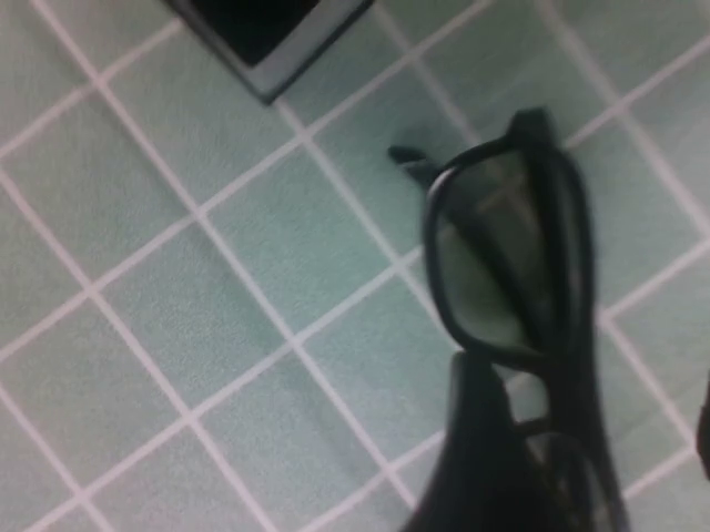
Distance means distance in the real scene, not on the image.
As the crow flies, the spot at pixel (89, 91) to the spot at pixel (547, 287) is fifteen centimetres.
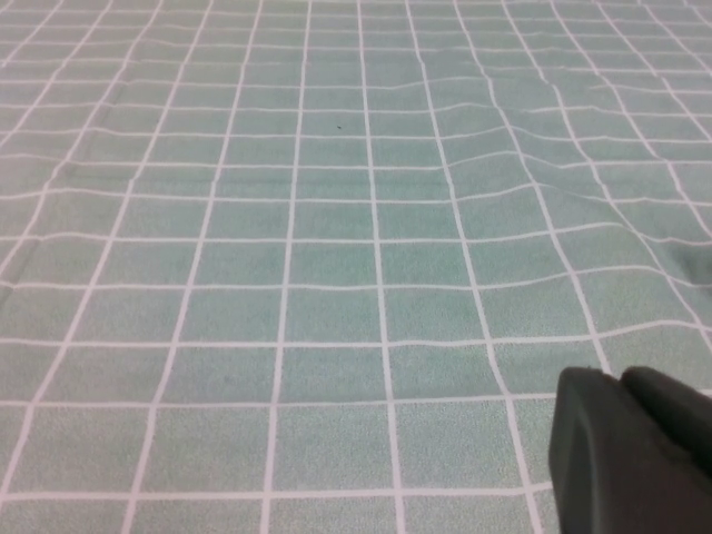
As the crow flies, the spot at pixel (142, 490) to the spot at pixel (264, 346) is eight centimetres.
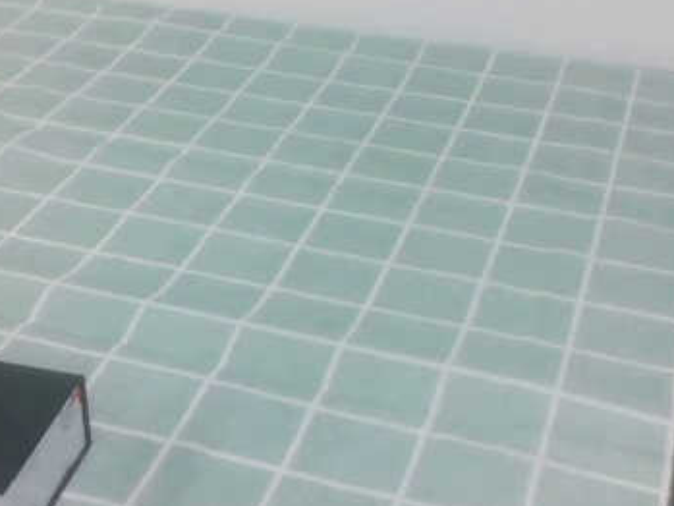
As the crow flies, the spot at pixel (298, 354) to the spot at pixel (354, 224) is twelve centimetres.
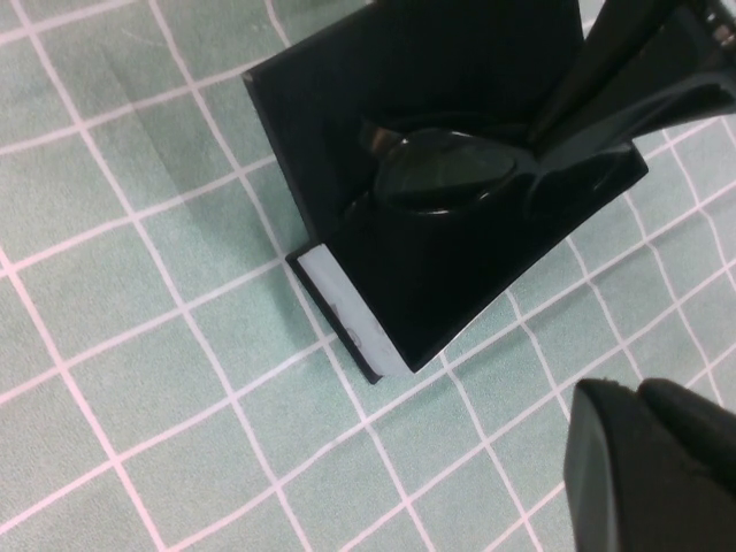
As the crow flies, the spot at pixel (530, 40) to the spot at pixel (25, 503) is twenty-six centimetres.
